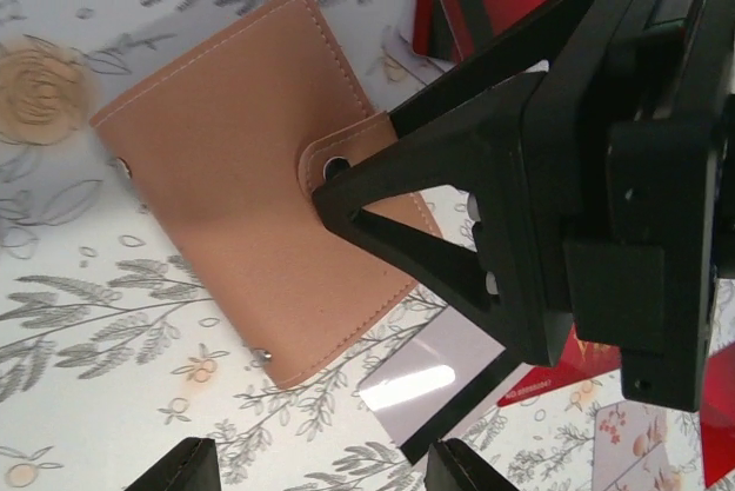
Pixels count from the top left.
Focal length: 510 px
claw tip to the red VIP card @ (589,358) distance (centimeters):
20.2
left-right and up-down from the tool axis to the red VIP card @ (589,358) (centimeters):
right 13.0 and down 6.8
